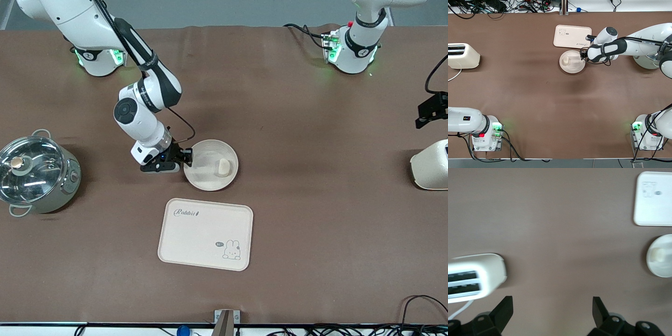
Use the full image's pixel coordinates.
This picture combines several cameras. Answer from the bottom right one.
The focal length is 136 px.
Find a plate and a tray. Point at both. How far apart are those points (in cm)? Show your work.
Plate: at (665, 267), depth ≈ 63.3 cm
Tray: at (654, 199), depth ≈ 58.9 cm
Offset across the image ≈ 31.4 cm
Depth offset = 63.3 - 58.9 = 4.4 cm
Total distance = sqrt(offset across the image^2 + depth offset^2) = sqrt(31.4^2 + 4.4^2) = 31.7 cm
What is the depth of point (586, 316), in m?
0.651
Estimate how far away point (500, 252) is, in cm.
57.4
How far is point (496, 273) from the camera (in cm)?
49.2
